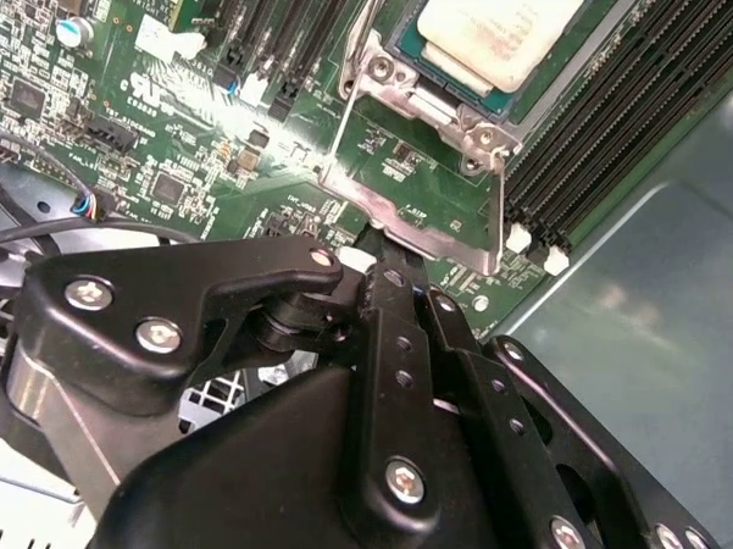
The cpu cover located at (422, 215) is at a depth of 205 mm.
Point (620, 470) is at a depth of 92 mm.
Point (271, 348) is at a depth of 107 mm.
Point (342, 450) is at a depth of 70 mm.
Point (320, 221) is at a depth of 206 mm.
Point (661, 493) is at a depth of 91 mm.
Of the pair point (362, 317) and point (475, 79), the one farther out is point (475, 79).
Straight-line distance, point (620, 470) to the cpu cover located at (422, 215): 131 mm.
